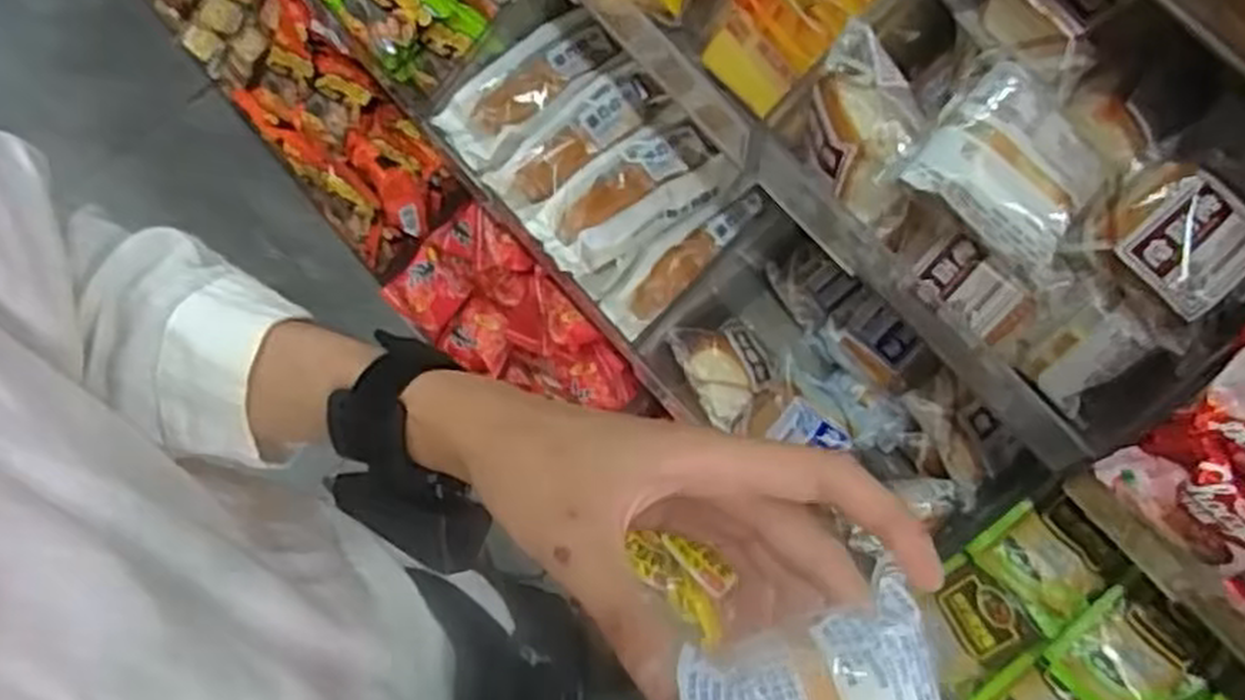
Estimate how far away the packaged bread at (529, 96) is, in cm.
84.6
